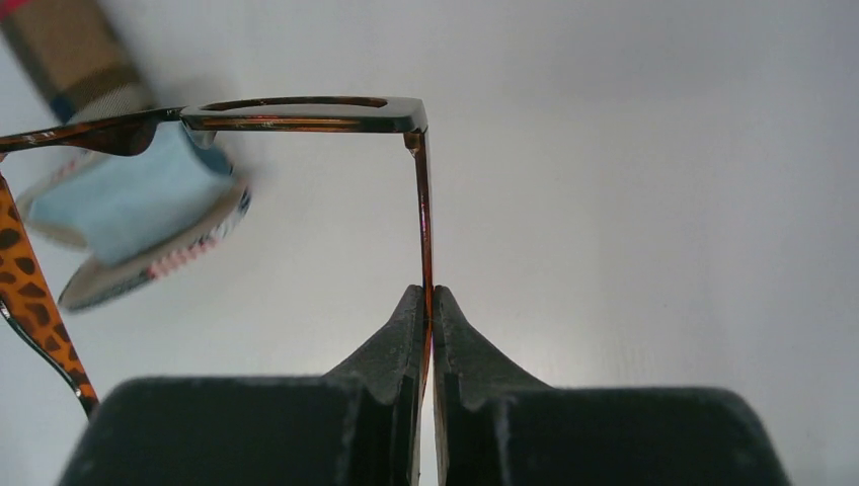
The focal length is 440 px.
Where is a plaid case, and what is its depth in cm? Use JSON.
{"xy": [58, 32], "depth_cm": 28.6}
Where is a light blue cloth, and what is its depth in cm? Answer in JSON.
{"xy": [133, 199], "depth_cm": 29.9}
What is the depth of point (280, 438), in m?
0.031
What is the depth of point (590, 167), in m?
0.278
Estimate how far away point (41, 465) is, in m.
0.378
